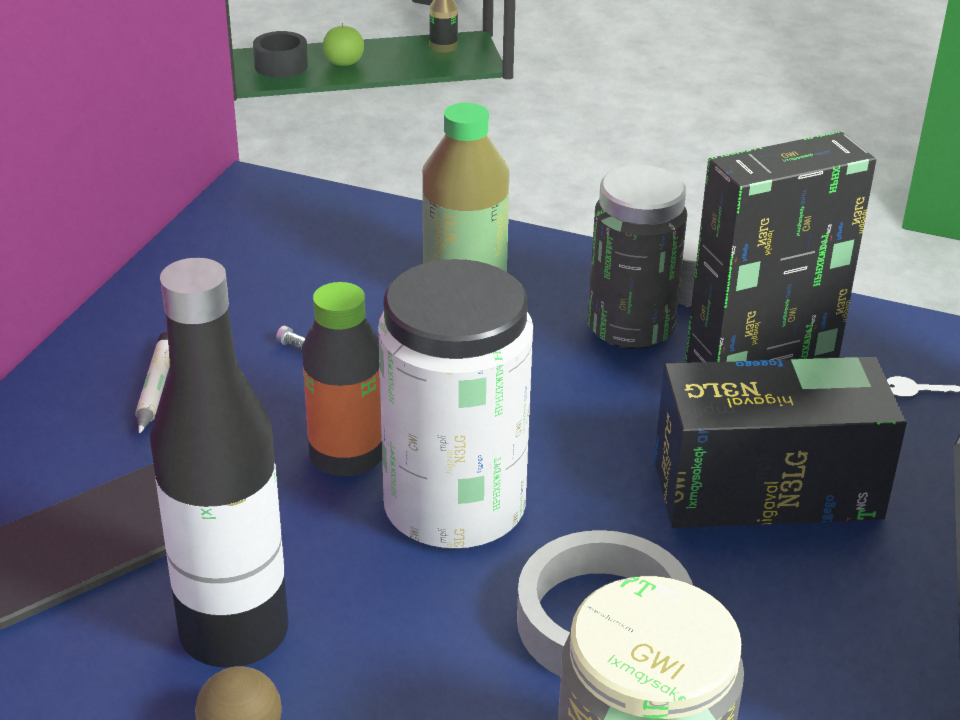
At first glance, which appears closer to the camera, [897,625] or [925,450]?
[897,625]

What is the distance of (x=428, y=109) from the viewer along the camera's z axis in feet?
9.21

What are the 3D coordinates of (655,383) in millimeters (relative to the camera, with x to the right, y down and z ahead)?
(117, 16, 1035)

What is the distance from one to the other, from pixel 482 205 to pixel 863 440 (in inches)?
12.09

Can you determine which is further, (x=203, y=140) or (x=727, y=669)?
(x=203, y=140)

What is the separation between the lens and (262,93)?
2.83m

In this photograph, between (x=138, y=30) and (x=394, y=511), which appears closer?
(x=394, y=511)

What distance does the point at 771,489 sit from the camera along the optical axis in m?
0.91

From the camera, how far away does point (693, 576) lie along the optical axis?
2.915 feet

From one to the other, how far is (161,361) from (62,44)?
21.7 cm

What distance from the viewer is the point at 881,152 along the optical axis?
8.856 ft

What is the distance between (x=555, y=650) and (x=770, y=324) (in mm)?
279

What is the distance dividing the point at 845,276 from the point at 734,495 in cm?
17.2

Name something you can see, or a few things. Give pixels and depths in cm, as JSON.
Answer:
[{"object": "jar", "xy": [637, 256], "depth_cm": 101.4}]

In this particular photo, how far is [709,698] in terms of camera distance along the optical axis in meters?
0.67

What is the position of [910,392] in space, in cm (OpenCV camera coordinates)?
(28.5, 2.2, 102.5)

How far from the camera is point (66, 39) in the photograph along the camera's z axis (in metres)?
1.02

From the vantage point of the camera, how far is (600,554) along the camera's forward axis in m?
0.88
